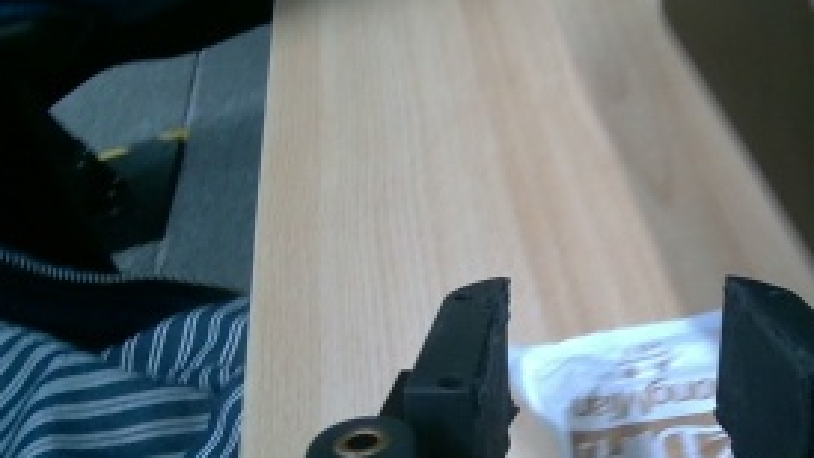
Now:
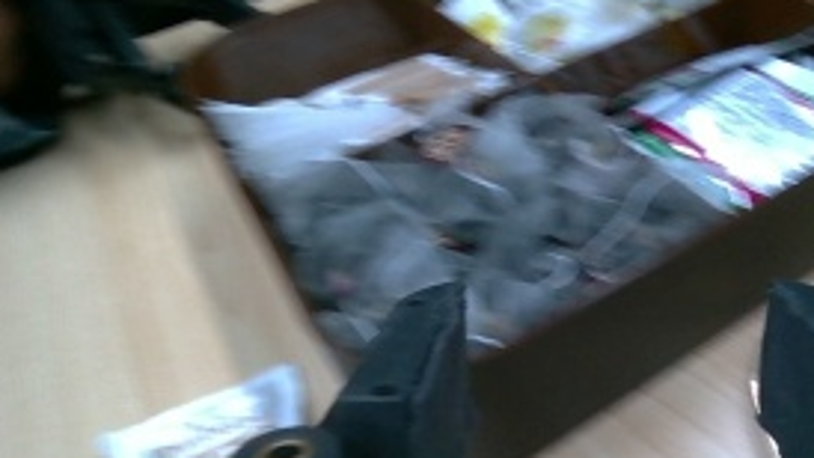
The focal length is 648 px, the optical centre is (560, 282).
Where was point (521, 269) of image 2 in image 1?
out of view
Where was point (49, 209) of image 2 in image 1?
[412, 13]
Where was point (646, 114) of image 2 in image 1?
out of view
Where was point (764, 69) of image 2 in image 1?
out of view
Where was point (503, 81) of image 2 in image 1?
out of view
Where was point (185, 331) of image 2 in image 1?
[597, 211]
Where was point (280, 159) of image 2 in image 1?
out of view
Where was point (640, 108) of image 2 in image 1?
out of view
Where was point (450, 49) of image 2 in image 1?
out of view
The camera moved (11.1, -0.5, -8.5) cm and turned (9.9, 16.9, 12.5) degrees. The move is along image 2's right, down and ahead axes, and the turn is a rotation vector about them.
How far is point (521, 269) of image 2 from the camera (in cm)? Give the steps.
Match in image 1: out of view, so can't triangulate
Estimated depth ≈ 20.6 cm
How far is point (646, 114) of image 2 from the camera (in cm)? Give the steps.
Match in image 1: out of view, so can't triangulate
Estimated depth ≈ 25.7 cm
